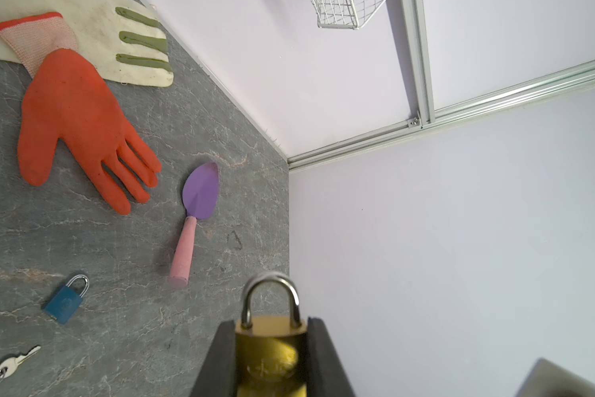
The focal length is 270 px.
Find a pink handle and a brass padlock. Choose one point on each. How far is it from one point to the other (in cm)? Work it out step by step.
Pink handle: at (182, 260), depth ≈ 36.3 cm
Brass padlock: at (269, 337), depth ≈ 8.1 cm
Difference in the image plane ≈ 12.5 cm
Depth difference = 36.3 - 8.1 = 28.2 cm
Distance = sqrt(difference in the image plane^2 + depth difference^2) = sqrt(12.5^2 + 28.2^2) = 30.8 cm
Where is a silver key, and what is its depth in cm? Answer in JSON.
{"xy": [9, 365], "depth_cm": 22.5}
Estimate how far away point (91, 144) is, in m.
0.30
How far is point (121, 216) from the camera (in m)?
0.34
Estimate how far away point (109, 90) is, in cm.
33.5
